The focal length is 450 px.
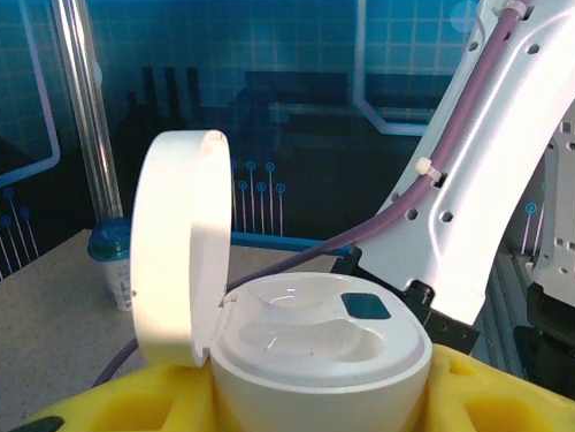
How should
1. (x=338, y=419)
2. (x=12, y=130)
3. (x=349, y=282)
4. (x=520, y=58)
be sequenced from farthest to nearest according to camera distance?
(x=12, y=130), (x=520, y=58), (x=349, y=282), (x=338, y=419)

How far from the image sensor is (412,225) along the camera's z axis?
22.0 centimetres

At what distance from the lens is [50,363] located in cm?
54.6

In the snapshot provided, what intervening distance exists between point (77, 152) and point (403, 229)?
2.587ft

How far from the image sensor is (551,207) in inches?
14.08

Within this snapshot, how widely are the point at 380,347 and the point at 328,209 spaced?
2.428ft

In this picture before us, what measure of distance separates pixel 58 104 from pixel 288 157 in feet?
1.36

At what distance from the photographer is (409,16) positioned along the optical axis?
2.127 ft

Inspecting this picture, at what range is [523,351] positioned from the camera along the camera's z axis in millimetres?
512

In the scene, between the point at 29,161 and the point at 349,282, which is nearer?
the point at 349,282

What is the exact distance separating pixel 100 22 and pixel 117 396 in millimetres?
863

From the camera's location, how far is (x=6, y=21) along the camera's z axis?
693 millimetres

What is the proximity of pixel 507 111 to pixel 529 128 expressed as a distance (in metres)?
0.02

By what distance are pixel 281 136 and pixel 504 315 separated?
1.476 ft

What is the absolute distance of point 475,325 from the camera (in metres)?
0.59

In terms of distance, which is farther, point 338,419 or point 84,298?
point 84,298

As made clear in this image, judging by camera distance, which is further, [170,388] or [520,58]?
[520,58]

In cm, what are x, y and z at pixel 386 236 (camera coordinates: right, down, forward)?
(5.2, 1.1, 23.0)

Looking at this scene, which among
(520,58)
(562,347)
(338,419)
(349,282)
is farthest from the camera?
(562,347)

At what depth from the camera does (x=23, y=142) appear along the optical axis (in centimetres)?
74.6

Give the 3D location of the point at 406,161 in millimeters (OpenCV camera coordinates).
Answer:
(198, -90, 732)

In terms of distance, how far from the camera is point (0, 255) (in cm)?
72.6

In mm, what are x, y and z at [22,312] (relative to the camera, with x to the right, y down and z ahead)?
(-369, 135, 645)
